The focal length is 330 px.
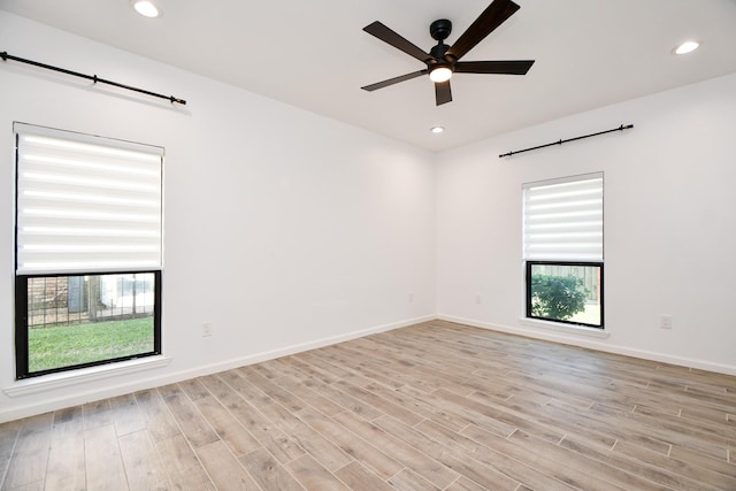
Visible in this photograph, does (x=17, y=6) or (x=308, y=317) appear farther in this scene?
(x=308, y=317)

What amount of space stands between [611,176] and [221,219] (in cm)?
426

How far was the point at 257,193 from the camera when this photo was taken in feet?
11.4

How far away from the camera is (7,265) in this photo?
2285 mm

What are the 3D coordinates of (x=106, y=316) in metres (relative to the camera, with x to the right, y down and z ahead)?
(-2.19, 0.60, 2.78)

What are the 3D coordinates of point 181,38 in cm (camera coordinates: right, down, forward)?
(-145, -161, 258)

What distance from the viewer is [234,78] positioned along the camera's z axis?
3.19 m

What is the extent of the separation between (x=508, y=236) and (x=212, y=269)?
3.79m

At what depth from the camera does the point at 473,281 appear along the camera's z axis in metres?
5.05

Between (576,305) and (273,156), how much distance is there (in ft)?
13.3

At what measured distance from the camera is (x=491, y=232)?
4.84 metres

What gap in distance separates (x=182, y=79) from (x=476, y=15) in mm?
2552

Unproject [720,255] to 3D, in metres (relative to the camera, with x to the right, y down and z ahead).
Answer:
(3.37, 0.10, 3.17)

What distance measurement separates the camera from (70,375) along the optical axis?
8.13 ft

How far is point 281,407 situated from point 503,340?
2.94 metres

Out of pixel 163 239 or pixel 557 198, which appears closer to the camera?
pixel 163 239

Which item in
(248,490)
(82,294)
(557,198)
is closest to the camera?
(248,490)

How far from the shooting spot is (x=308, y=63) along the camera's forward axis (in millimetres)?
2922

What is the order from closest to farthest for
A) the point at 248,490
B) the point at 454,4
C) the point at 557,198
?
1. the point at 248,490
2. the point at 454,4
3. the point at 557,198

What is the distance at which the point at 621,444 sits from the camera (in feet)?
6.53

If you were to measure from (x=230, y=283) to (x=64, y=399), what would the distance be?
1.43 metres

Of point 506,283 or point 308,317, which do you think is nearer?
point 308,317

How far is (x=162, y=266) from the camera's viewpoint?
2916 mm
